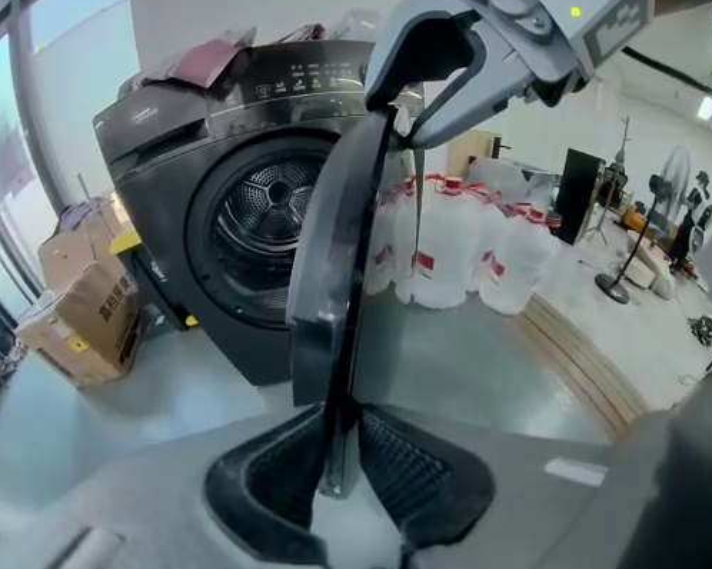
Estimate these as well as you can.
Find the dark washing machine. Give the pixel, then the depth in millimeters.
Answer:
(178, 180), 265 mm
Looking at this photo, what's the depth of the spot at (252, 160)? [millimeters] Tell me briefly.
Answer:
Looking through the camera, the spot at (252, 160) is about 306 mm away.
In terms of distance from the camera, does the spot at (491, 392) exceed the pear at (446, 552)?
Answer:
I can't answer that: there isn't a pear in the photo.
